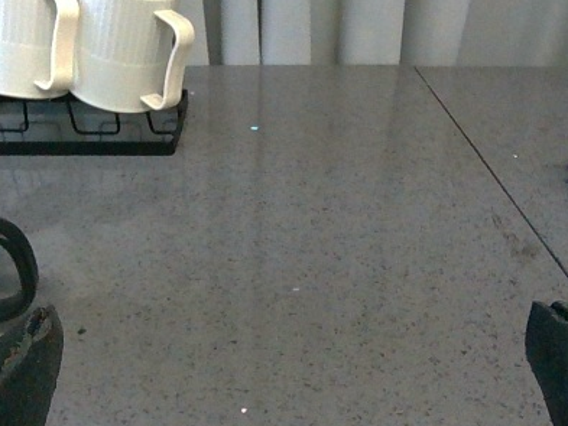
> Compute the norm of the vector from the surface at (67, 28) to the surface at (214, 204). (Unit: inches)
6.7 inches.
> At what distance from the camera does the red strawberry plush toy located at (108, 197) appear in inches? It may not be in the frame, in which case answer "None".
None
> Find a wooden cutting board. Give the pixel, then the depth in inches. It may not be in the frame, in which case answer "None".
None
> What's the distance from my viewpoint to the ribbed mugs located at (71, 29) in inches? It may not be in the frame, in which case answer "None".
16.1 inches.
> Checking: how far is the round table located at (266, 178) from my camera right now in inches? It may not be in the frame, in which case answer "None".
None
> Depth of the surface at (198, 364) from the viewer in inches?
11.6 inches.
